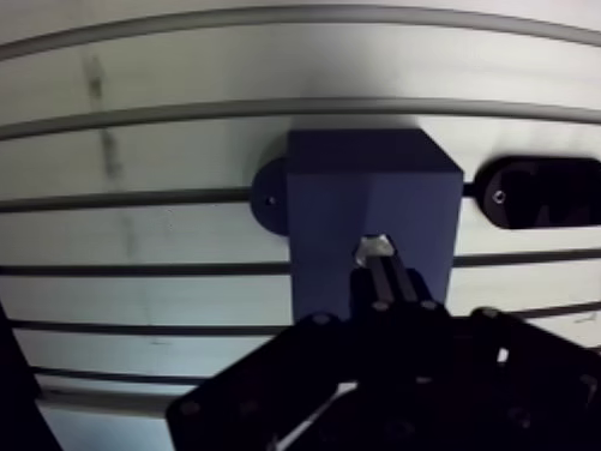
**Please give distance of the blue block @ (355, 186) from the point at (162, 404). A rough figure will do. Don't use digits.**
Twenty-six centimetres

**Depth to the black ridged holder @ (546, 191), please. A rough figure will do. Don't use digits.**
Twenty-five centimetres

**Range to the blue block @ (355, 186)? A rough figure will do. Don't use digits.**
Nineteen centimetres

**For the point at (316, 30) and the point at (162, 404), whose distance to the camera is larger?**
The point at (162, 404)

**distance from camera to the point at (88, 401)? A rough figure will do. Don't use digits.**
Thirty-four centimetres

